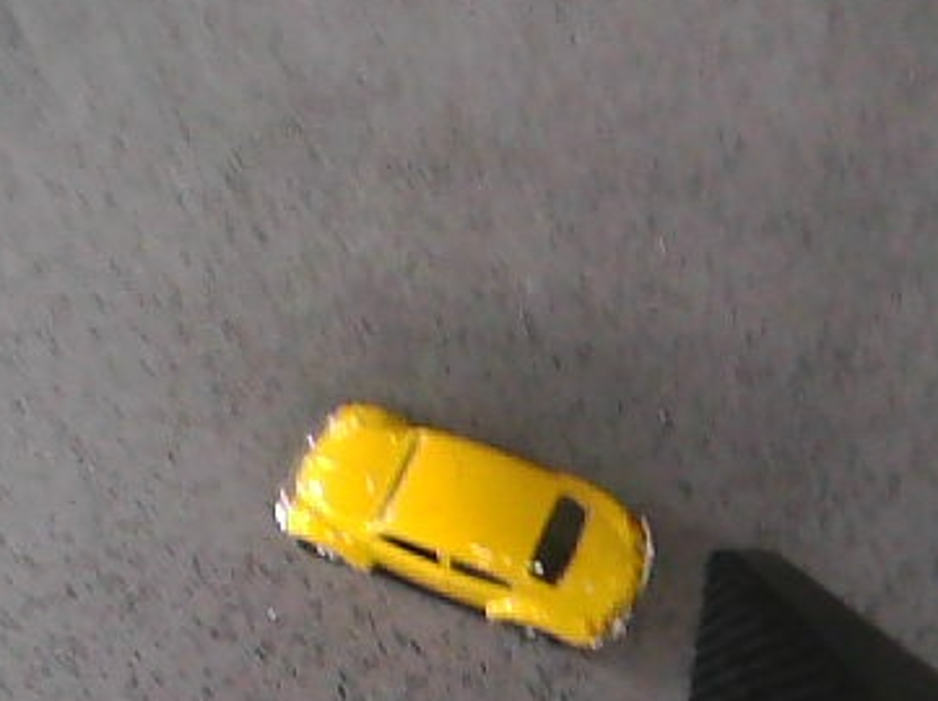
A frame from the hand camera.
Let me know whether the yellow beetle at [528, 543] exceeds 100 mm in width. no
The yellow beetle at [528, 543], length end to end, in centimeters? 11.1 cm
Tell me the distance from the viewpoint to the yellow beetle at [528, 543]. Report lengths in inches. 14.1 in
